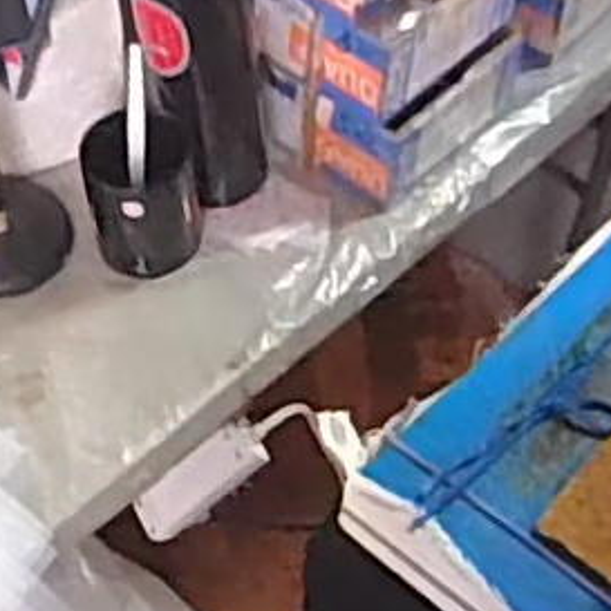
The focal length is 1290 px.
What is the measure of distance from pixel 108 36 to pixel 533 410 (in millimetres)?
476

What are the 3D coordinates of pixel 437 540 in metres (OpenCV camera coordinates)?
(0.065, 0.116, 0.633)

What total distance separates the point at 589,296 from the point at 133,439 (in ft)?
1.099

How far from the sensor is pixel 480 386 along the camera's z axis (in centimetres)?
70.4

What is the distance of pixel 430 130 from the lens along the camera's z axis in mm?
1031

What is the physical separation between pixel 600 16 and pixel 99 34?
440 mm

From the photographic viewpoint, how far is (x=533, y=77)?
1.126 metres

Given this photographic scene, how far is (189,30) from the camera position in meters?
0.906

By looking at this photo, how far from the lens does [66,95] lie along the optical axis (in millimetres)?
998

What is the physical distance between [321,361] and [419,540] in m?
1.325

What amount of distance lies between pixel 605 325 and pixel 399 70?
303mm

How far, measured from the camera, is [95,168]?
95.8 cm

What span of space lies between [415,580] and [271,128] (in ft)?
1.679

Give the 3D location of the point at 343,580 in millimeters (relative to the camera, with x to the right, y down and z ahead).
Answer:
(26, 183, 848)

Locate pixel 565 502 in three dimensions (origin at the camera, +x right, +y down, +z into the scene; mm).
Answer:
(129, 98, 645)

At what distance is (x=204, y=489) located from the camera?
3.324 feet

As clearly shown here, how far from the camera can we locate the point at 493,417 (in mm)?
682

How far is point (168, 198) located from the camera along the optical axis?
0.965m
